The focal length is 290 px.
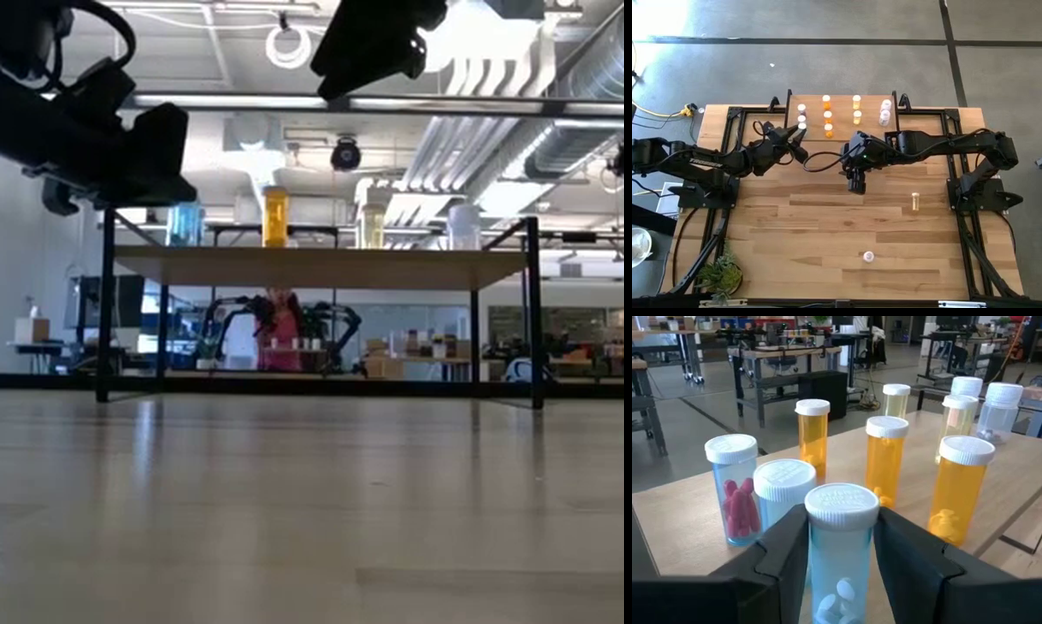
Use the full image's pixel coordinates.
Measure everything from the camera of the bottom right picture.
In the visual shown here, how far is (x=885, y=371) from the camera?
545.9 cm

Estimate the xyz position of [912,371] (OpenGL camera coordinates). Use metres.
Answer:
(1.427, 1.876, -5.533)

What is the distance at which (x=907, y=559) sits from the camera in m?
0.077

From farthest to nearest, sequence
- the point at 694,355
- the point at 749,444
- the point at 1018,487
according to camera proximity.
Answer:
the point at 694,355, the point at 1018,487, the point at 749,444

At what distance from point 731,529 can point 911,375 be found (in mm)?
5613

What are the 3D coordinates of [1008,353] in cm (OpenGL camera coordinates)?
(295.8, 200.7, -509.2)

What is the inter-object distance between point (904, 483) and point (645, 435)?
3571 millimetres

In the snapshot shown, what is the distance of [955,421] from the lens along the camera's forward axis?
10.14 inches

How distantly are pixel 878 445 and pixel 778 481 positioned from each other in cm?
8.9

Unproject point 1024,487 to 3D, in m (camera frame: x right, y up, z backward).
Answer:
(0.154, -0.014, -0.244)

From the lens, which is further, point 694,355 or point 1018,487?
point 694,355

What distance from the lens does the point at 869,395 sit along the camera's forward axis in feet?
13.897

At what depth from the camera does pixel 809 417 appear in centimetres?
22.3

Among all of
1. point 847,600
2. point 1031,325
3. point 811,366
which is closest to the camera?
point 847,600

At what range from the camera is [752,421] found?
363.1 centimetres

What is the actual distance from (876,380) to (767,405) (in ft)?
6.430

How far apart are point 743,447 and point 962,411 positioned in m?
0.192

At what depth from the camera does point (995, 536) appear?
0.621 ft

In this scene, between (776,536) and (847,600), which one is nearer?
(776,536)

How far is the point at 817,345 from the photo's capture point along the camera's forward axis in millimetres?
3695

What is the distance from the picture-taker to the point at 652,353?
4.842 m

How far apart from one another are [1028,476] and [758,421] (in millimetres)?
3505

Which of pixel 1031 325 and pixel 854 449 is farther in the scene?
pixel 1031 325
